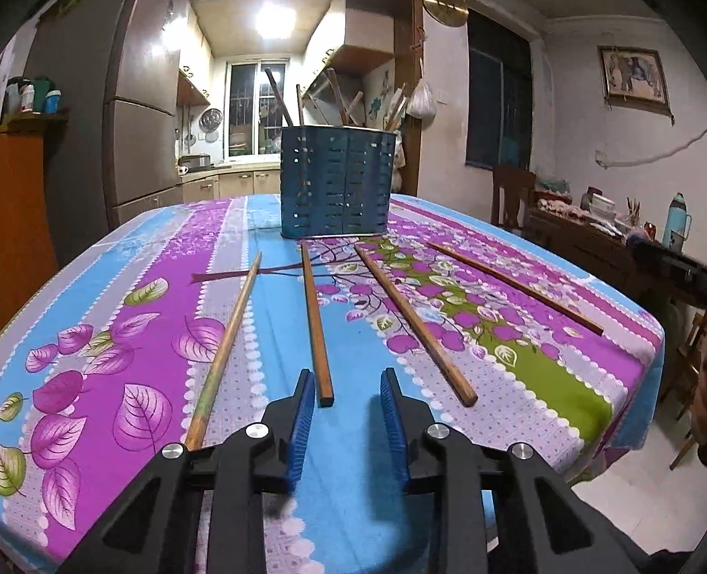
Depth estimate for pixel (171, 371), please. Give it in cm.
around 12.7 cm
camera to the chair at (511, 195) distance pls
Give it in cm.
around 178.5 cm
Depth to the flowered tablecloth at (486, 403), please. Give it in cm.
around 12.2 cm
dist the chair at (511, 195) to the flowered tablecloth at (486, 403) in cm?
around 211.8 cm
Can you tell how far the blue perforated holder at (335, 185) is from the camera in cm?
around 32.7 cm
